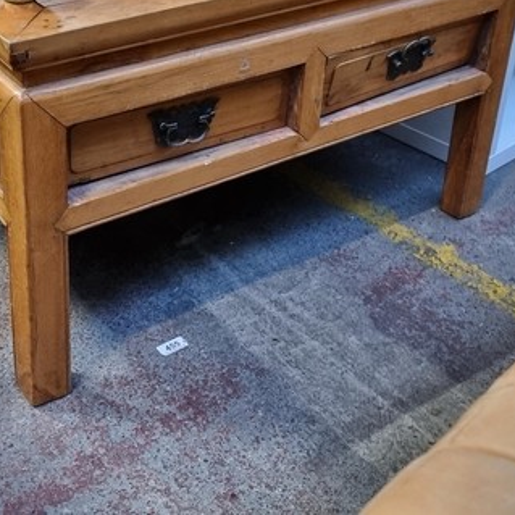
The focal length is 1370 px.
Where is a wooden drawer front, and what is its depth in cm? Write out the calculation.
Location: (141, 134)
Edge pixels: (71, 157), (288, 96)
Size in pixels = sqrt((288 - 71)^2 + (157 - 96)^2) = 225 px
Physical size ≈ 29.2 cm
Distance from the camera = focal length * physical size / size in pixels = 1370 * 29.2 / 225 = 177.8 cm
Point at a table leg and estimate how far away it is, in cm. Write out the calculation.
Location: (36, 247)
Edge pixels: (29, 99), (42, 402)
Size in pixels = sqrt((42 - 29)^2 + (402 - 99)^2) = 303 px
Physical size ≈ 38.3 cm
Distance from the camera = focal length * physical size / size in pixels = 1370 * 38.3 / 303 = 173.2 cm
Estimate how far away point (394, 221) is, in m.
2.27
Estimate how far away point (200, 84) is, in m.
1.77
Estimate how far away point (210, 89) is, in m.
1.79
